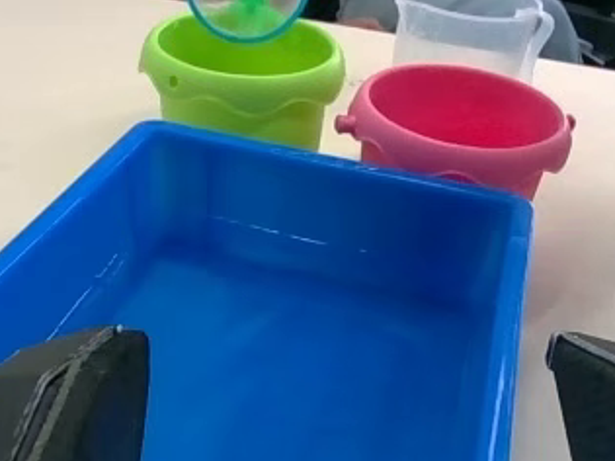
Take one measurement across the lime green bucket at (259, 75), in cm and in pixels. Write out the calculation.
Actual size ~ 11.4 cm
Endpoints: (143, 52), (339, 91)
Size in the image = sqrt((339 - 143)**2 + (91 - 52)**2) = 200 px
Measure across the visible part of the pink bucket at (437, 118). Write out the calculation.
Actual size ~ 11.3 cm
Endpoints: (354, 100), (570, 148)
Size in the image = sqrt((570 - 354)**2 + (148 - 100)**2) = 221 px
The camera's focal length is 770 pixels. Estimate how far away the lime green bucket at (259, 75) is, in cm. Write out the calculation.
Distance from the camera = focal length * actual size / size in the image = 770 * 11.4 / 200 = 43.9 cm
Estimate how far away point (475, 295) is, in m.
0.377
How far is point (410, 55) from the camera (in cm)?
46.4
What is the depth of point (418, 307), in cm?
38.9
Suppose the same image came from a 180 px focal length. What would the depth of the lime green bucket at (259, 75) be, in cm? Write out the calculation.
Distance from the camera = focal length * actual size / size in the image = 180 * 11.4 / 200 = 10.3 cm
